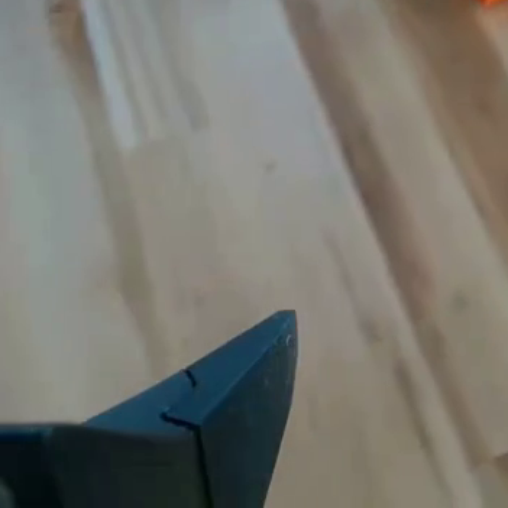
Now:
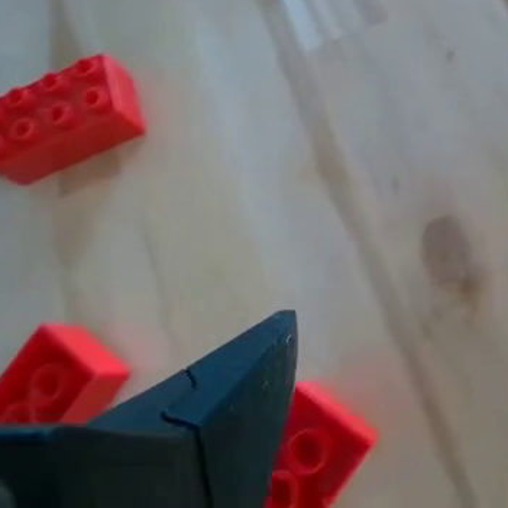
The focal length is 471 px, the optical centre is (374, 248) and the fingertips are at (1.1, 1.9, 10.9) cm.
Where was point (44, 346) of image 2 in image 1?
out of view
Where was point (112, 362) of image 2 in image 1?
out of view
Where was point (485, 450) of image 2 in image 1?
out of view
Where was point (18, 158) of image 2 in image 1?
out of view
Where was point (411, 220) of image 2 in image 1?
[211, 338]
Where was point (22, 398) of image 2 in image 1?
out of view
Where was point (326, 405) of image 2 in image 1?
out of view
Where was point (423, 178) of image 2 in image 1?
[227, 294]
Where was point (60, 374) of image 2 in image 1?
out of view
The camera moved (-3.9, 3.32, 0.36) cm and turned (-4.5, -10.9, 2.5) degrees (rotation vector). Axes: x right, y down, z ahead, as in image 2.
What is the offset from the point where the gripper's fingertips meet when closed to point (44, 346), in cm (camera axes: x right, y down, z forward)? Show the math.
Match in image 1: out of view, so can't triangulate
Estimated depth ≈ 16.8 cm
Right of the camera ≈ -12.0 cm
Down from the camera ≈ 3.6 cm
From the fingertips = (right, down, depth) − fingertips = (-12.0, 3.6, 16.8) − (1.1, 1.9, 10.9) = (-13.1, 1.7, 5.9) cm
Between the fingers? no
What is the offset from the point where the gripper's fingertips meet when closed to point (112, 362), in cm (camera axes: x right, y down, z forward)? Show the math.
Match in image 1: out of view, so can't triangulate
Estimated depth ≈ 17.7 cm
Right of the camera ≈ -10.0 cm
Down from the camera ≈ 4.3 cm
From the fingertips = (right, down, depth) − fingertips = (-10.0, 4.3, 17.7) − (1.1, 1.9, 10.9) = (-11.1, 2.4, 6.8) cm
Between the fingers? no
